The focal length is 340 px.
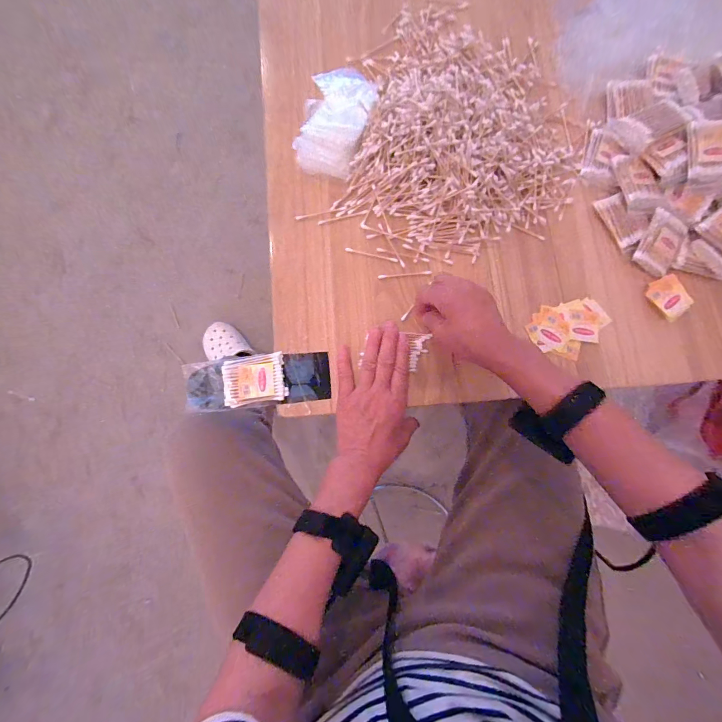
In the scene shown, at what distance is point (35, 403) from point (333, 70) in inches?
41.39

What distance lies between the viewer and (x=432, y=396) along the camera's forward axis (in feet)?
1.44

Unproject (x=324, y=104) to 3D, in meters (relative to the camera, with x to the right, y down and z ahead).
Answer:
(-0.050, -0.359, 0.483)

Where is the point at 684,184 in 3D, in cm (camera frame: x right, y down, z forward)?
(42.5, -23.2, 45.3)

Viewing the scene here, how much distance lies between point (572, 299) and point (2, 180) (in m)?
1.55

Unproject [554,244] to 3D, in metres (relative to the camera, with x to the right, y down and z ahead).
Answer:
(0.270, -0.162, 0.481)

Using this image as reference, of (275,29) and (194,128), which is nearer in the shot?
(275,29)

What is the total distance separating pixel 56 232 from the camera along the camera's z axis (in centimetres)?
99.9

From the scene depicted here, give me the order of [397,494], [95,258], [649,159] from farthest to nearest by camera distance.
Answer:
[95,258], [397,494], [649,159]

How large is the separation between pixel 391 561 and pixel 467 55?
0.73 metres

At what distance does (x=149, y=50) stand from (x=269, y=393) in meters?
1.34

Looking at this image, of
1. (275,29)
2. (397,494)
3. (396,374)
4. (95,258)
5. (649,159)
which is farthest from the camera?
(95,258)

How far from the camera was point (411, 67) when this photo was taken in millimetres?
506

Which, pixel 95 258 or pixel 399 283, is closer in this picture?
pixel 399 283

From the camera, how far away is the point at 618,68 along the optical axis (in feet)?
1.68

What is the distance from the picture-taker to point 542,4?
0.55 meters

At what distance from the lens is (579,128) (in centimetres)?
50.7

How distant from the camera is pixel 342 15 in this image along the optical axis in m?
0.54

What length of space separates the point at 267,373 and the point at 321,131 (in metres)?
0.34

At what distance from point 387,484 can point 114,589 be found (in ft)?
2.31

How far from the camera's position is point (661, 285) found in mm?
459

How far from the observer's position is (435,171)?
1.498ft

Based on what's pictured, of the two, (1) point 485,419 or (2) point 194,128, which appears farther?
(2) point 194,128
